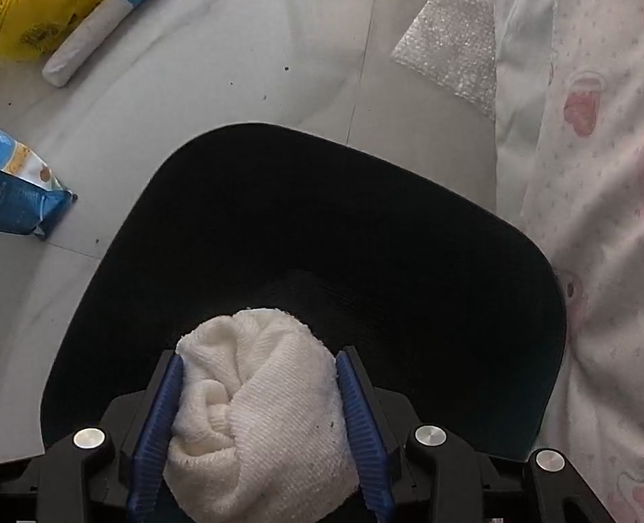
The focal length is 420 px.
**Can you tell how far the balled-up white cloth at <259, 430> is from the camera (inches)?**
Roughly 3.6 in.

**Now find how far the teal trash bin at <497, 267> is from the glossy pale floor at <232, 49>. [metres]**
Roughly 0.507 m.

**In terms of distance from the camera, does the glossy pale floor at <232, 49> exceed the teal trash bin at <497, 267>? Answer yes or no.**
Yes.

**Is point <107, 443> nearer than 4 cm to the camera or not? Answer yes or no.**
No.

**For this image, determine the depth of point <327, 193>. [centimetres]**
Roughly 20.5 cm.

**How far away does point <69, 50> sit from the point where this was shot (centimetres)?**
Roughly 50.2 cm.

